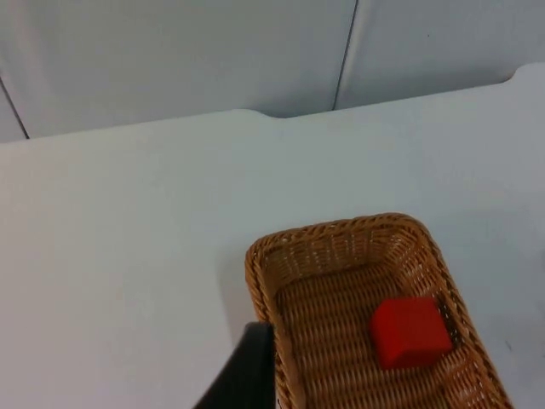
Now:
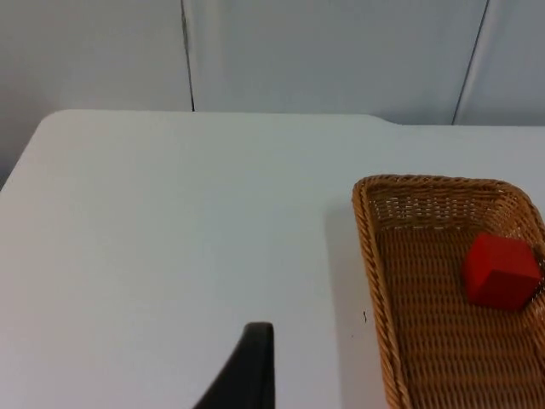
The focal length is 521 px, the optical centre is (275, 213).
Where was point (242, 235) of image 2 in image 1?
[123, 327]
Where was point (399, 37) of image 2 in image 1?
[265, 25]
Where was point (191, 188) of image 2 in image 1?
[46, 268]
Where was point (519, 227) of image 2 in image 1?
[420, 265]
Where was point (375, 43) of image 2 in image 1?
[238, 35]
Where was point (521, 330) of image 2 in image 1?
[435, 388]
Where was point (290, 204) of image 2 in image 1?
[174, 266]
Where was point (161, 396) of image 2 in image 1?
out of view
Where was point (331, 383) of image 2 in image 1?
out of view
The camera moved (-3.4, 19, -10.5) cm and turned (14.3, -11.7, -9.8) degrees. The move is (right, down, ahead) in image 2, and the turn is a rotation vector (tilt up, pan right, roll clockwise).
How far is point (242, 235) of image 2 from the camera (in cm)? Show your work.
In image 1: (123, 327)
Lens distortion: small
With the camera's turn undone = (123, 327) rotated by (-14.3, 11.7, 9.8) degrees = (197, 445)
Disparity in y = 445 - 235 = 210 px
Pixels from centre = 445 - 213 = 232 px
Depth = (focal length * move down - pixels from centre * move ahead) / disparity = (521 * 19 - 232 * (-10.5)) / 210 = (9899 - (-2436)) / 210 = 12335 / 210 = 58.7 cm
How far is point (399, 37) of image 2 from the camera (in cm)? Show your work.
In image 1: (265, 25)
Lens distortion: small
With the camera's turn undone = (265, 25) rotated by (-14.3, 11.7, 9.8) degrees = (391, 170)
Disparity in y = 170 - 37 = 133 px
Pixels from centre = 170 - 213 = -43 px
Depth = (focal length * move down - pixels from centre * move ahead) / disparity = (521 * 19 - (-43) * (-10.5)) / 133 = (9899 - 451.5) / 133 = 9447.5 / 133 = 71.0 cm
